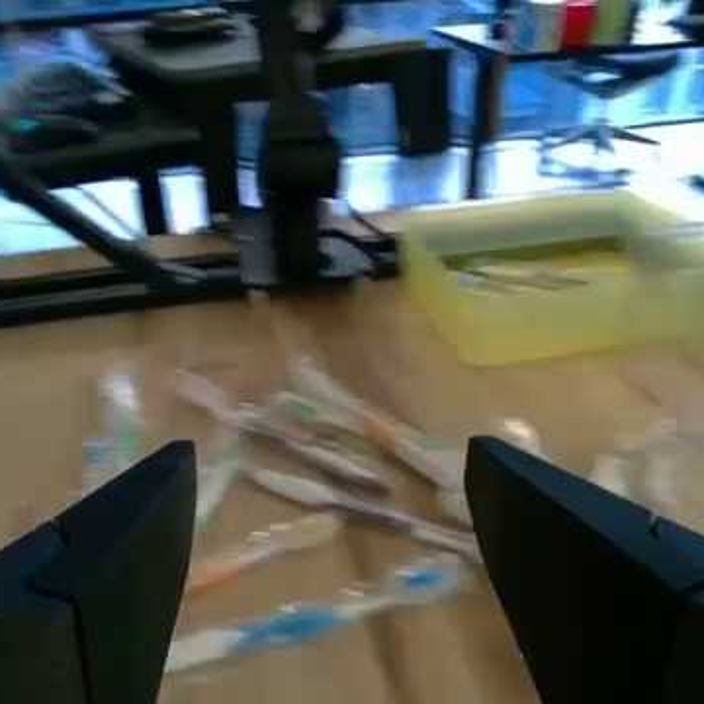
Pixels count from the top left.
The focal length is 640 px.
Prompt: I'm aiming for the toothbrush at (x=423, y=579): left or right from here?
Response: right

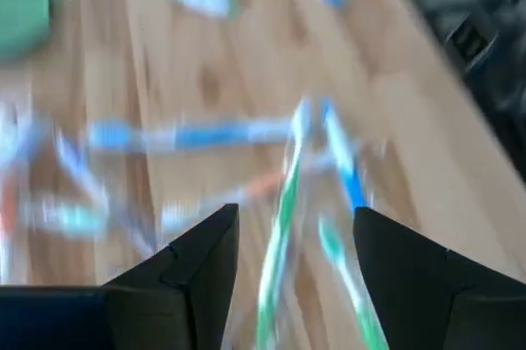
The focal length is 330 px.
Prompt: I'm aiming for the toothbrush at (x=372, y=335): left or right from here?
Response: right

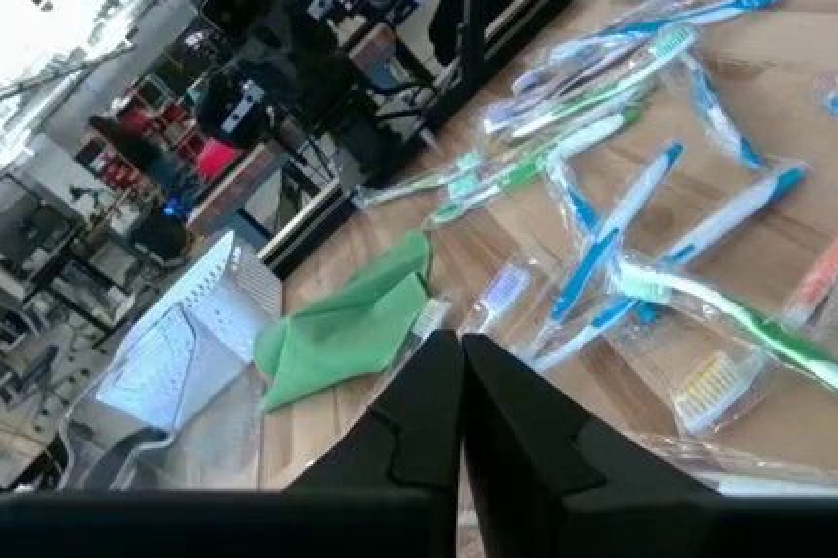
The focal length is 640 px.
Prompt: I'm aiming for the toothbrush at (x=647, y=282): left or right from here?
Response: right

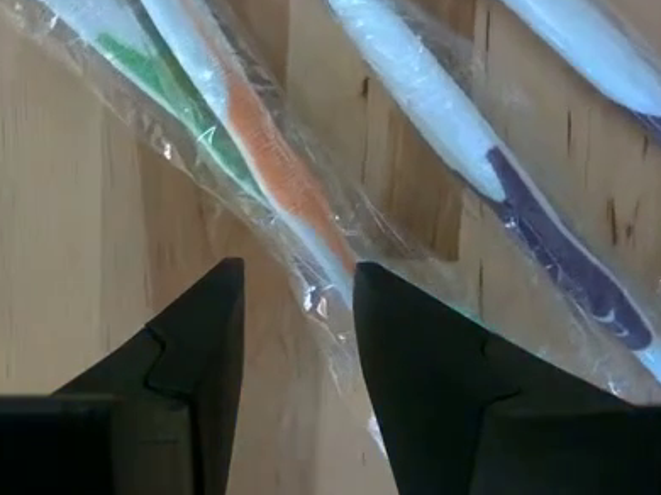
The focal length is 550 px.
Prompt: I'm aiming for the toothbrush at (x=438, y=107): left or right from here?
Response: right

